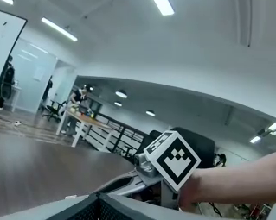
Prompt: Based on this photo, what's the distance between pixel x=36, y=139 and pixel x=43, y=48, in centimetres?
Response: 361.5 centimetres

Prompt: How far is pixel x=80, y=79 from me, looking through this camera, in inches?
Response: 185.3 inches, roughly.

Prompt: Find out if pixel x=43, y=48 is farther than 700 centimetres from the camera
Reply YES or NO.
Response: NO

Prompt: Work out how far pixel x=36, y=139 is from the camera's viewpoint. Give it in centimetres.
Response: About 197.3 centimetres.

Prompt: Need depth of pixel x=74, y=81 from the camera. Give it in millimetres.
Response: I'd estimate 4675 millimetres.

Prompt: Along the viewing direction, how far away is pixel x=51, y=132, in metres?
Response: Approximately 2.794 metres.

